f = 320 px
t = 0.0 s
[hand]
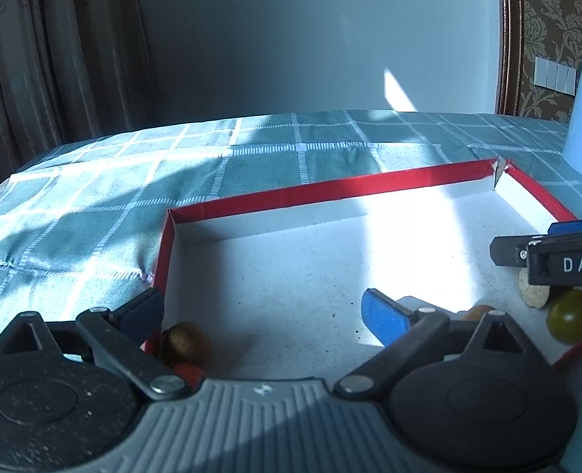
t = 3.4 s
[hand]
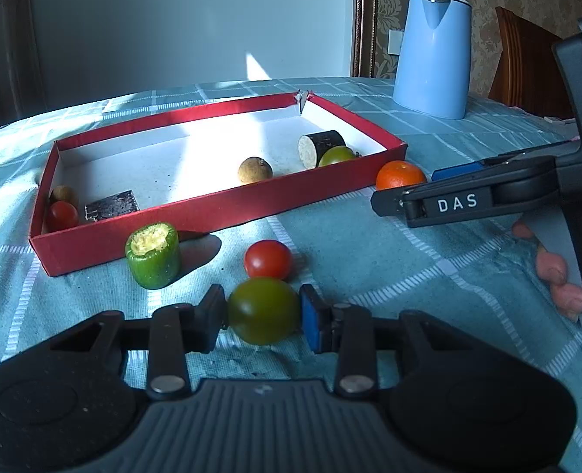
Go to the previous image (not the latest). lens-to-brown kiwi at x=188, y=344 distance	149 millimetres.
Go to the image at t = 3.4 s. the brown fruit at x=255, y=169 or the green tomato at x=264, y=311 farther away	The brown fruit.
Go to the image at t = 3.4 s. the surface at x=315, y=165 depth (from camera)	289 millimetres.
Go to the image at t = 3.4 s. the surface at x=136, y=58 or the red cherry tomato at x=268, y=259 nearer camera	The red cherry tomato at x=268, y=259.
